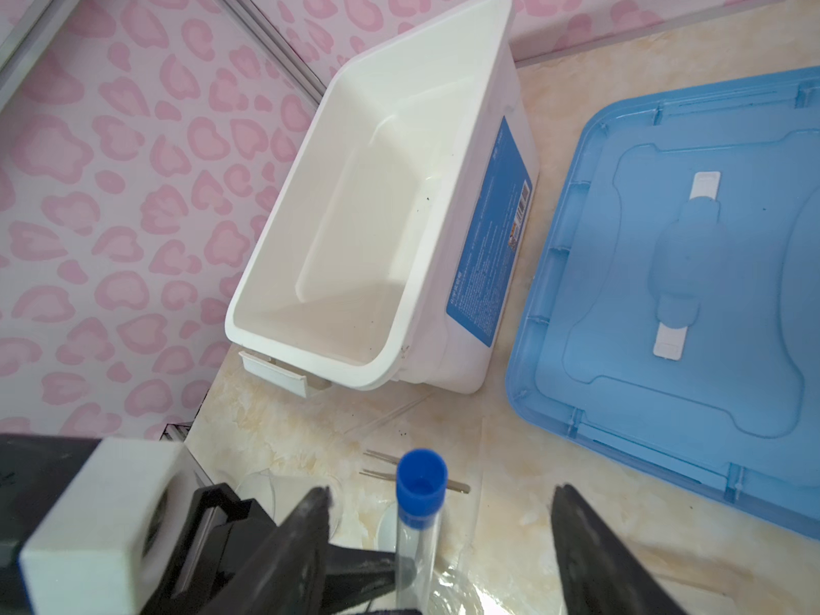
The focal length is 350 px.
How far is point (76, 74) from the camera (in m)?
0.52
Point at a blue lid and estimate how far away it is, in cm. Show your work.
Position in the image: (723, 353)
Edges: (703, 494), (749, 78)
Span in the image = √((749 − 703)² + (494 − 78)²) = 419 px
Actual span ≈ 33.4 cm
Depth = focal length × actual span / span in the image = 350 × 33.4 / 419 = 27.9 cm
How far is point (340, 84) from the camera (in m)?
0.41
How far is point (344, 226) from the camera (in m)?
0.42
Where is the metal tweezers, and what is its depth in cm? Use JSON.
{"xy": [456, 485], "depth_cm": 33.6}
